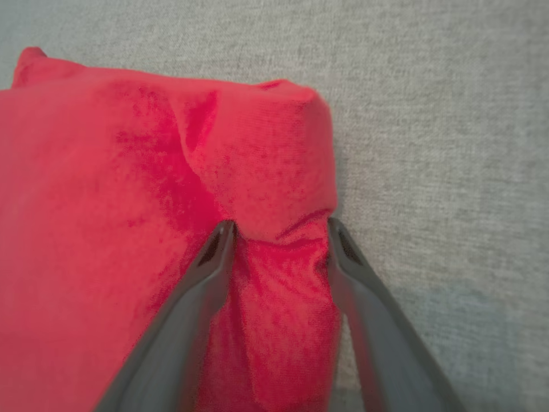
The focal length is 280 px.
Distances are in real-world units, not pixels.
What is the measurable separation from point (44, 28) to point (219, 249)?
0.239 m

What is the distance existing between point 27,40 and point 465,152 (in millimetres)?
297

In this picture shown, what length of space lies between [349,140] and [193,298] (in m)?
0.073

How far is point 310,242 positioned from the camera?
9.7cm

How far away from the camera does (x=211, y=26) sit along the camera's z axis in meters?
0.136

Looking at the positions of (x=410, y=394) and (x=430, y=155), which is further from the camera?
(x=430, y=155)

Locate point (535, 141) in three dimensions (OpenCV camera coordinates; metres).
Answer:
(0.078, -0.019, 0.083)

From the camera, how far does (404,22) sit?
0.343 feet

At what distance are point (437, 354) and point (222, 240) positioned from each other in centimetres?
7.3

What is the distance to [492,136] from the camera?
0.285 ft

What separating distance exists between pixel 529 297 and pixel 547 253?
0.043 feet

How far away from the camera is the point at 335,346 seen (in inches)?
3.56

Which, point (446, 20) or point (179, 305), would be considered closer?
point (179, 305)

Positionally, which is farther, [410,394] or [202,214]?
[202,214]

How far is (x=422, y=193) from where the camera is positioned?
90mm

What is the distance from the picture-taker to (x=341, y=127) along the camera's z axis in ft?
0.336

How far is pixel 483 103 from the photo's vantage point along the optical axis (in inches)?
3.53

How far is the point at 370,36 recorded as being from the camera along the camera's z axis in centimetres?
10.7

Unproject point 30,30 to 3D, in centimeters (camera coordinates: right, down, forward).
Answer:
(-19.2, -13.8, 20.7)

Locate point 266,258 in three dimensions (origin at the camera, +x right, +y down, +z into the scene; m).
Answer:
(-0.003, 0.019, 0.100)

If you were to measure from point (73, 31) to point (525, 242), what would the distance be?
263 mm
